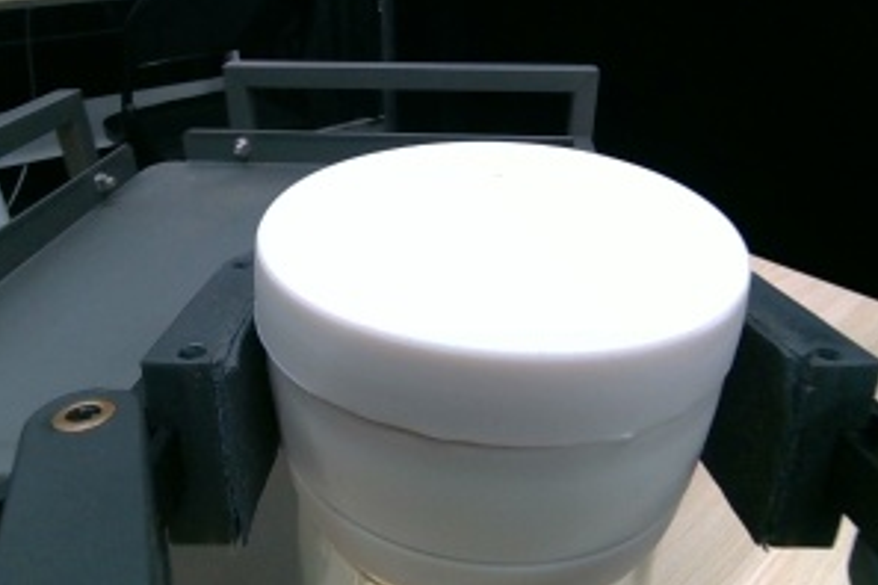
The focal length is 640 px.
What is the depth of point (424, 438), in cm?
6.2
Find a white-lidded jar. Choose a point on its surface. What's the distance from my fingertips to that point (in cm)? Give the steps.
Where the fingertips would meet: at (473, 303), depth ≈ 11.4 cm
White-lidded jar: at (501, 394), depth ≈ 5.8 cm
Forward = object depth - fingertip depth = 5.8 - 11.4 = -5.6 cm
Right of the fingertips ≈ -0.2 cm
Down from the fingertips ≈ 0.5 cm
Straight-line distance = sqrt(forward^2 + right^2 + down^2) = sqrt((-5.6)^2 + (-0.2)^2 + 0.5^2) = 5.6 cm
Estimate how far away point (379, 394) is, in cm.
6.2
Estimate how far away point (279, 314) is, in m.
0.068
